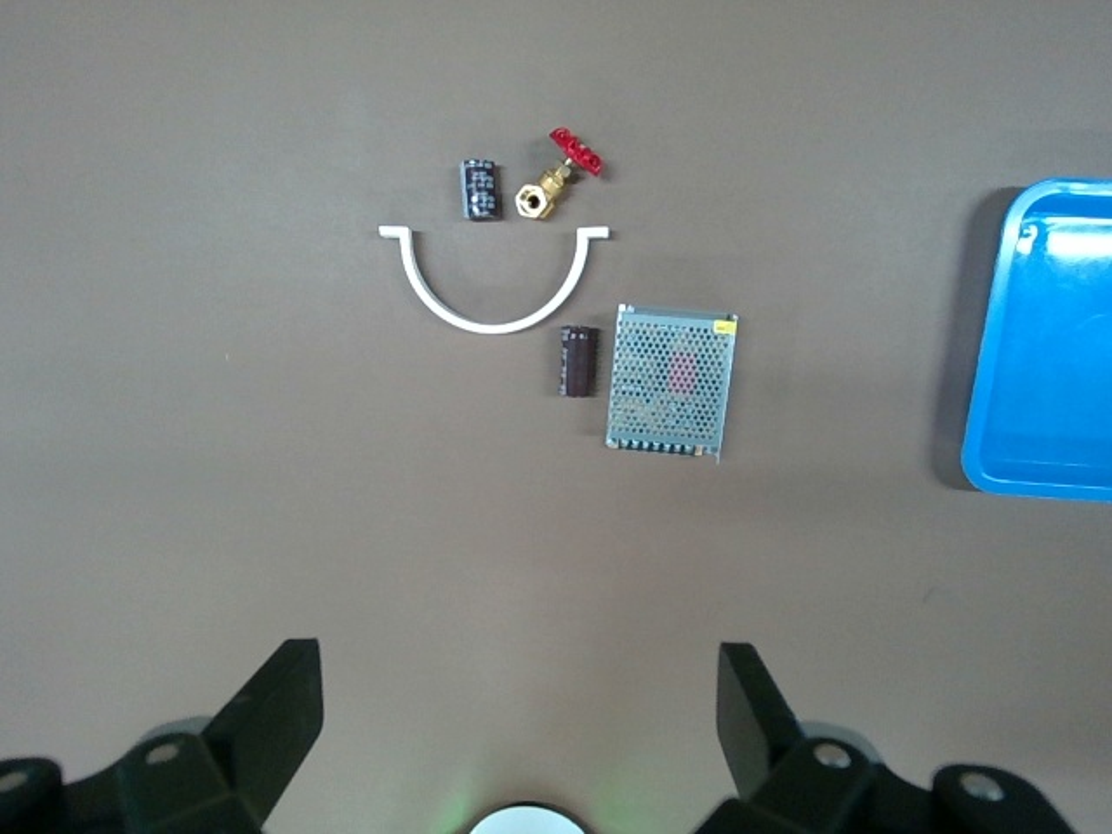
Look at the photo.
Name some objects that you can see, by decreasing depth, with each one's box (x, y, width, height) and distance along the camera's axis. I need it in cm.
1. blue plastic tray: [963, 179, 149, 323], 60.1 cm
2. black cylindrical capacitor: [559, 325, 40, 73], 58.7 cm
3. white curved bracket: [379, 226, 231, 109], 58.1 cm
4. metal power supply: [606, 304, 132, 155], 58.0 cm
5. brass valve: [514, 127, 89, 92], 57.6 cm
6. black cylindrical capacitor: [460, 158, 40, 63], 56.4 cm

